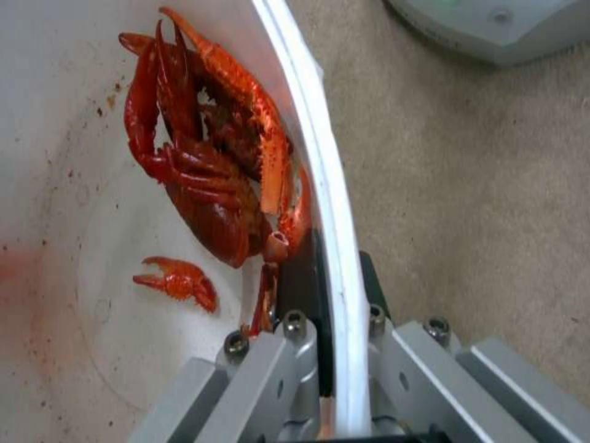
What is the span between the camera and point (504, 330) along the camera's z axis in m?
0.62

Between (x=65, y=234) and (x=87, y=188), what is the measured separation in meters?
0.03

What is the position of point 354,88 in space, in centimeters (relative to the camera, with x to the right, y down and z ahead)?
(14.5, -24.0, 72.2)

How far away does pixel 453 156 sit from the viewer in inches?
25.51

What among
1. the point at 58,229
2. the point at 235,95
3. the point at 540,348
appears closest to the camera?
the point at 235,95

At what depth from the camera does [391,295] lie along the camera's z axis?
0.70 m

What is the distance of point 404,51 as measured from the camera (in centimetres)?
68.1

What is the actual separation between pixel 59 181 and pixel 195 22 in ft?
0.42

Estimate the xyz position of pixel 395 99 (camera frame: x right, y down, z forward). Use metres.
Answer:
(0.232, -0.210, 0.690)

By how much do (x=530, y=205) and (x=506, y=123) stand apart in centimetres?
13.3

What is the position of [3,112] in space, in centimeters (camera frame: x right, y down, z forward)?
(-16.9, -4.7, 17.2)

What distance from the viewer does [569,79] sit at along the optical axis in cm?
57.2

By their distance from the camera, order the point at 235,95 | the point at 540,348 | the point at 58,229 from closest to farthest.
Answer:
the point at 235,95 < the point at 58,229 < the point at 540,348

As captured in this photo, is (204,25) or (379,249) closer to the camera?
(204,25)

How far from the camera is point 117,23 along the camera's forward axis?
0.17 meters

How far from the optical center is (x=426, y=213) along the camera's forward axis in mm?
668

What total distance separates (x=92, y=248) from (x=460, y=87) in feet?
2.30

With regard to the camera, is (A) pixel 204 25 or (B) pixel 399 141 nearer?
(A) pixel 204 25

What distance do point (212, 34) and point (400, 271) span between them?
0.63 meters

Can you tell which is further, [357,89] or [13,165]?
[357,89]

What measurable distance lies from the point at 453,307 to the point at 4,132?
2.391 feet

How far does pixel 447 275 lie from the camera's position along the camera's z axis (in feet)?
2.15

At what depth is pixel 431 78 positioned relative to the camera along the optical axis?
661 millimetres
